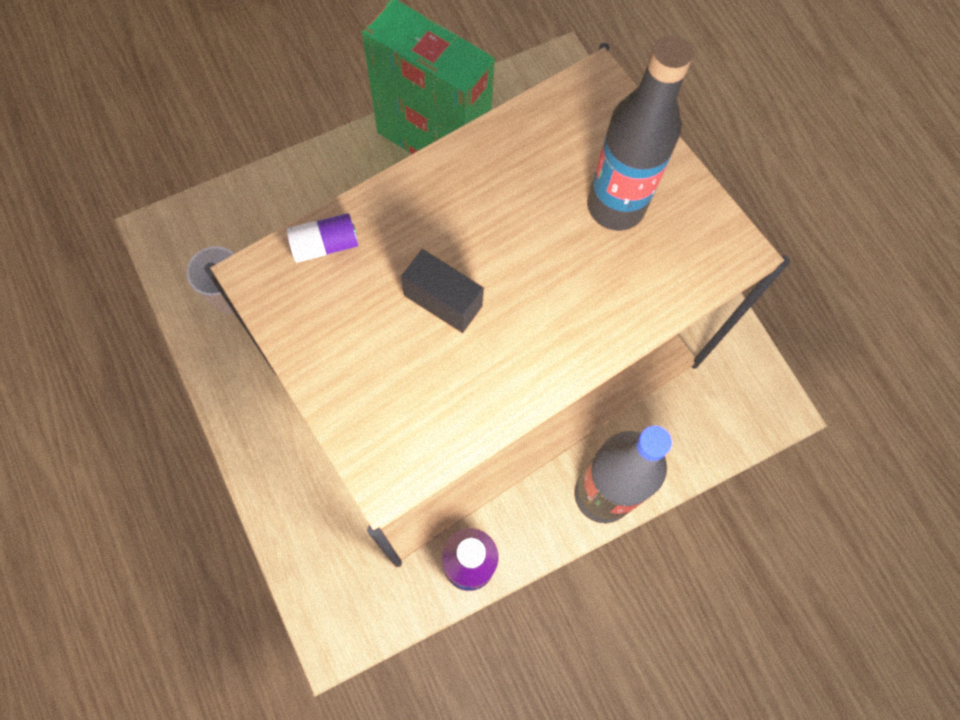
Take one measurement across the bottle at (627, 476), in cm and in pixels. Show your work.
Real size ≈ 7.3 cm
Opposite edges: (603, 444), (645, 500)
Size in pixels = √((645 - 603)² + (500 - 444)²) = 70 px
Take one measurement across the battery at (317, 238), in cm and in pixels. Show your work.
Real size ≈ 6.2 cm
Opposite edges: (290, 245), (355, 229)
Size in pixels = √((355 - 290)² + (245 - 229)²) = 67 px
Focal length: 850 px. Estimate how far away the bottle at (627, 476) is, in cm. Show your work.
Distance = focal length · real size / size in pixels = 850 · 7.3 / 70 = 88.6 cm
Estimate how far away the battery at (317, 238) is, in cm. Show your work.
Distance = focal length · real size / size in pixels = 850 · 6.2 / 67 = 78.7 cm
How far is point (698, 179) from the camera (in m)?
0.860
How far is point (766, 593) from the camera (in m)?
1.671
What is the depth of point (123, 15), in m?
2.057
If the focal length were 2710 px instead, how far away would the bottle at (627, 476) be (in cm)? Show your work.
Distance = focal length · real size / size in pixels = 2710 · 7.3 / 70 = 282.6 cm
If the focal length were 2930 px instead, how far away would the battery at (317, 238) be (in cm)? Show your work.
Distance = focal length · real size / size in pixels = 2930 · 6.2 / 67 = 271.1 cm
